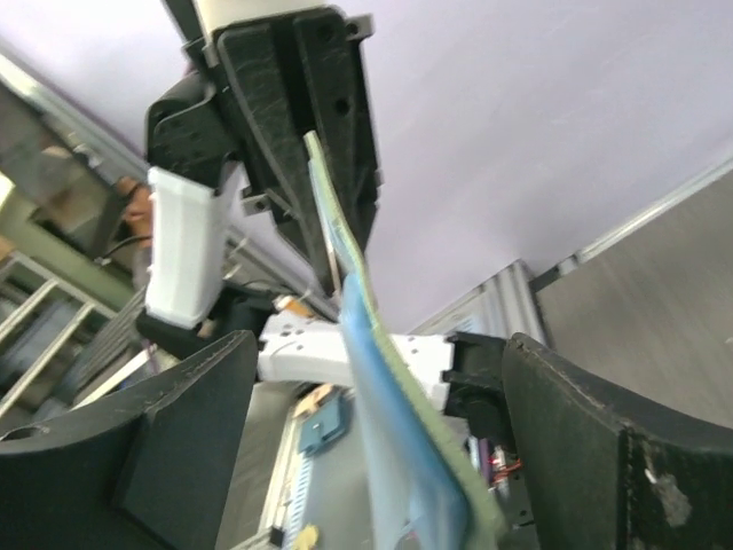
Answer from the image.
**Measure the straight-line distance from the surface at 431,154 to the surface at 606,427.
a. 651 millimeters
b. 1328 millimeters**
a

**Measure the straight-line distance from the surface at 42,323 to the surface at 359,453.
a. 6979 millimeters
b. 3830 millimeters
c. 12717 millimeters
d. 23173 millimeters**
b

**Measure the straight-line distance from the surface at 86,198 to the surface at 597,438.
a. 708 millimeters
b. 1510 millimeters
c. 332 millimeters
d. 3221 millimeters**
a

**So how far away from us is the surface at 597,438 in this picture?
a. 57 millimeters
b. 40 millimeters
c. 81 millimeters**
c

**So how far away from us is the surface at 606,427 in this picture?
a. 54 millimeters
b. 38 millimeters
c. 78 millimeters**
c

